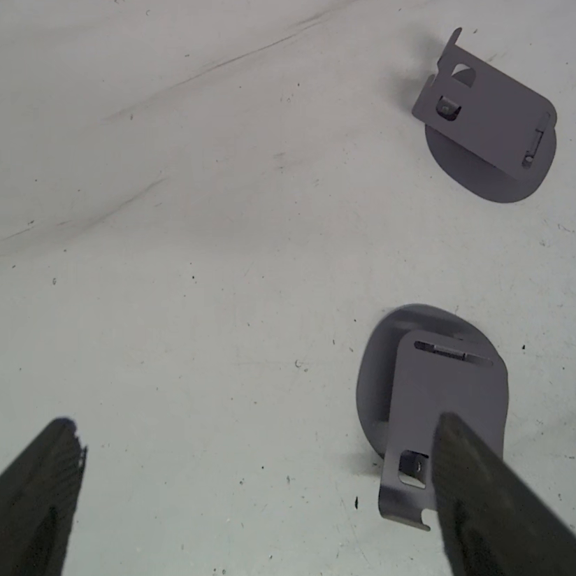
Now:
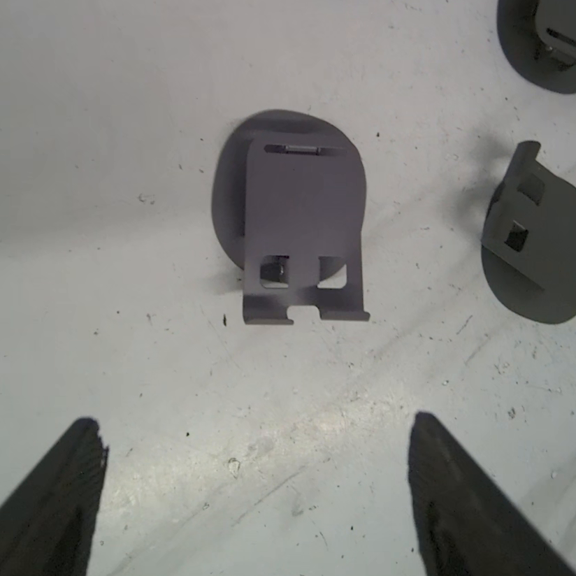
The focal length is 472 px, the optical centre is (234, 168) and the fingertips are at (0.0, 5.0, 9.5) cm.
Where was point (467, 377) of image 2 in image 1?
out of view
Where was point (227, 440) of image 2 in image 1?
out of view
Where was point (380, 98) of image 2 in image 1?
[528, 311]
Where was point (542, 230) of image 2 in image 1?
out of view
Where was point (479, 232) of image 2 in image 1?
out of view
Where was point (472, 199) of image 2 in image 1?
out of view
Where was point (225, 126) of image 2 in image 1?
[377, 312]
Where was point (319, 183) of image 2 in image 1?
[463, 388]
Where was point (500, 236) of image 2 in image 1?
out of view
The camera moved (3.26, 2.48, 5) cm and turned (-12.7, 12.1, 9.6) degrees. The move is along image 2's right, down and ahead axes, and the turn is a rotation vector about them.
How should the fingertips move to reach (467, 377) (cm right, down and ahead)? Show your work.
Match in image 1: out of view, so can't triangulate
Depth by eye: about 25.9 cm
Right of the camera: about 12.7 cm
Down from the camera: about 10.7 cm
Offset = (right, down, depth) - fingertips = (12.7, 10.7, 25.9) - (0.0, 5.0, 9.5) = (12.7, 5.7, 16.4) cm
Between the fingers? no
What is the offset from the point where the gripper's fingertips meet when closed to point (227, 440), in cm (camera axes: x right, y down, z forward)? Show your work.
Match in image 1: out of view, so can't triangulate
Depth by eye: about 22.3 cm
Right of the camera: about -0.4 cm
Down from the camera: about 12.0 cm
Offset = (right, down, depth) - fingertips = (-0.4, 12.0, 22.3) - (0.0, 5.0, 9.5) = (-0.4, 7.0, 12.8) cm
Between the fingers? no
